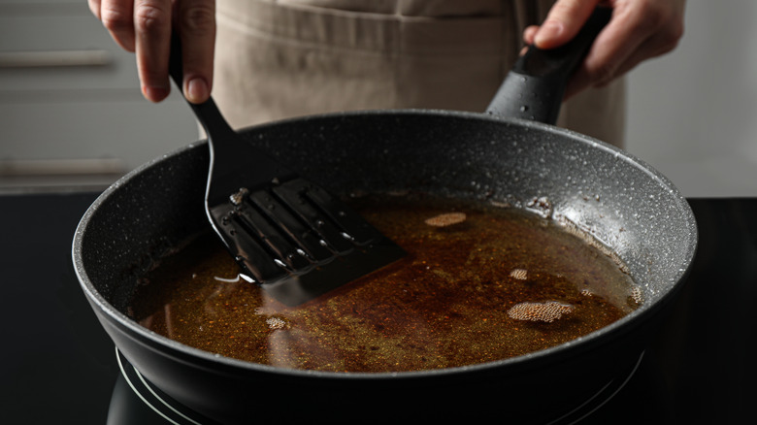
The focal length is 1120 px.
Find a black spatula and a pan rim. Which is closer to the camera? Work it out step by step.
Black spatula: at (280, 217), depth ≈ 62.2 cm
Pan rim: at (392, 375), depth ≈ 44.1 cm
Compare the depths: 44.1 < 62.2
Closer: pan rim
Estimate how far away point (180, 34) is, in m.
0.627
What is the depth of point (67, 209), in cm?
68.4
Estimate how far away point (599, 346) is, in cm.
45.9
